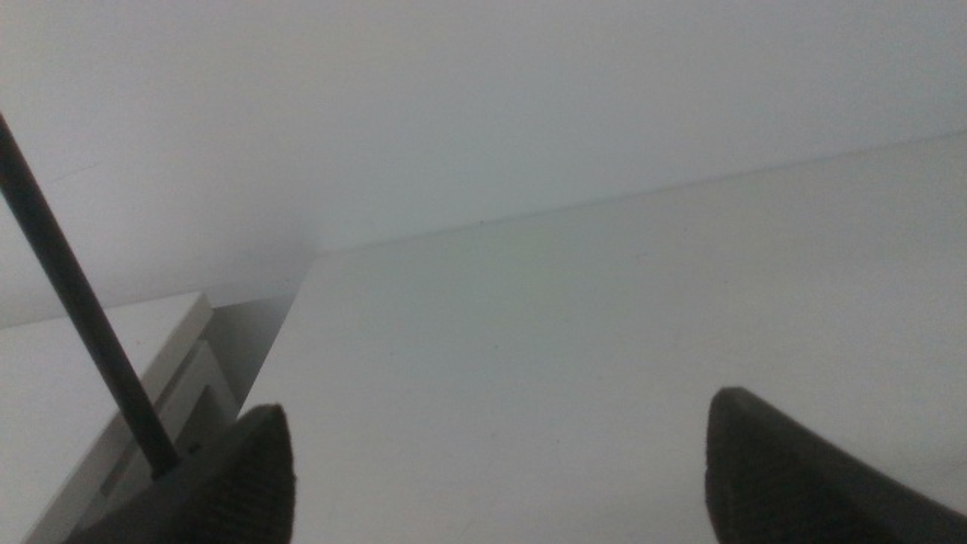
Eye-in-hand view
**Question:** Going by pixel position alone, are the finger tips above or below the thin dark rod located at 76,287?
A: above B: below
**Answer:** B

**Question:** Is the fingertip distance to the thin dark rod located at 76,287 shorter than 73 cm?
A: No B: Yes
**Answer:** B

